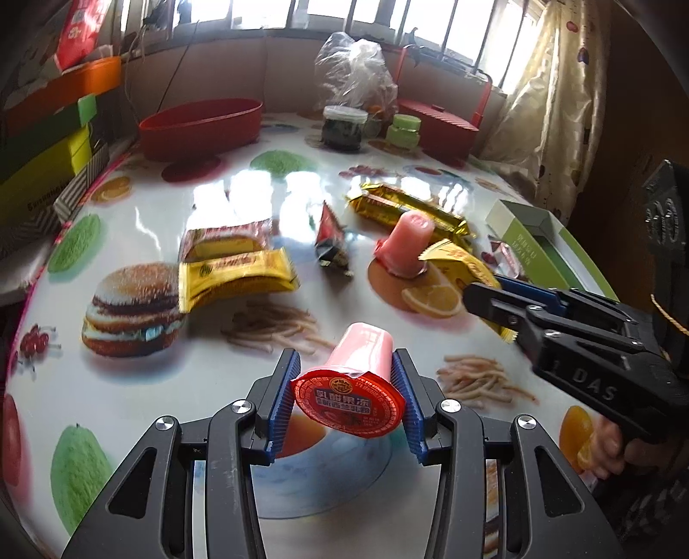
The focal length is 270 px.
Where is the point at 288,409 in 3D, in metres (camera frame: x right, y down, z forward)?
(-0.020, 0.045, 0.091)

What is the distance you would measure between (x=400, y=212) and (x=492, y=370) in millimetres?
157

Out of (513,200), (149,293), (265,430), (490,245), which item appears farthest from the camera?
(513,200)

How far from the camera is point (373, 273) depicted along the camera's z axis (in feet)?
0.679

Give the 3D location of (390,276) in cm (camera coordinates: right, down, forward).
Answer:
(3.8, -1.0, 20.8)

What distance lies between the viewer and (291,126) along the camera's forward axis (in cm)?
42.8

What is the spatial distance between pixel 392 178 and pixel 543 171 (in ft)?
2.030

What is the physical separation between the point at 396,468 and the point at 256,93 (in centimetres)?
68.7

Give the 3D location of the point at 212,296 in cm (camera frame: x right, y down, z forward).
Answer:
(-8.3, 0.5, 15.7)

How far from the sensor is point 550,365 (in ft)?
0.242

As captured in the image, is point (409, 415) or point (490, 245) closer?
point (409, 415)

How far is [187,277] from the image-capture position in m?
0.158

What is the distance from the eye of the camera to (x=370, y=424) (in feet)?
0.303

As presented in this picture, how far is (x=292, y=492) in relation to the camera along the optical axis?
0.333 feet

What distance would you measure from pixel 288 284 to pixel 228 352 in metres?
0.059

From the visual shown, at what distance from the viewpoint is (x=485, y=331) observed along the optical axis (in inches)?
7.39

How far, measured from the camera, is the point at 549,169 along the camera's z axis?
556 millimetres

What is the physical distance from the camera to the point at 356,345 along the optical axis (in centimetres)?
10.9

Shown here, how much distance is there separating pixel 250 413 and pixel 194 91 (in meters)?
0.665

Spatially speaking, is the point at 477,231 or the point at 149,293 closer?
the point at 149,293

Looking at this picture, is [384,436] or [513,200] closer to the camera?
[384,436]

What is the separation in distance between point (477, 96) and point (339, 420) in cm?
92.7

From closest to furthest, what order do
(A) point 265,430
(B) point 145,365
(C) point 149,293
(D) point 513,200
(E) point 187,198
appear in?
(A) point 265,430
(B) point 145,365
(C) point 149,293
(E) point 187,198
(D) point 513,200
